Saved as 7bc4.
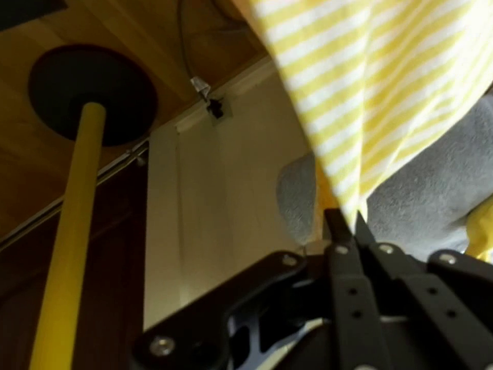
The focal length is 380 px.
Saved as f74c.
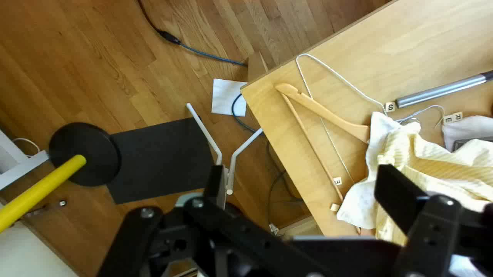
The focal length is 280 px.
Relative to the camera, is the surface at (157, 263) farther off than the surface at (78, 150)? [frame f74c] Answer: No
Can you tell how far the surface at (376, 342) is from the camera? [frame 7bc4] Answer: 7.5 centimeters
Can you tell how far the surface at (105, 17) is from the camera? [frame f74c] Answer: 122.5 centimeters
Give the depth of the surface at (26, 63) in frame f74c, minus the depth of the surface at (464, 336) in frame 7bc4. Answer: 123.6 centimeters
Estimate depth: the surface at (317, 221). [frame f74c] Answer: 70.2 centimeters
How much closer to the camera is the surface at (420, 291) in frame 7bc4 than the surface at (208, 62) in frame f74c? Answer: 119.8 centimeters
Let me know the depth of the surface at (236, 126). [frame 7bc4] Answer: 114.2 centimeters
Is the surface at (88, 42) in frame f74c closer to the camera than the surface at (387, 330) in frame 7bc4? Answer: No
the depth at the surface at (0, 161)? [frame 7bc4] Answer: 135.8 centimeters
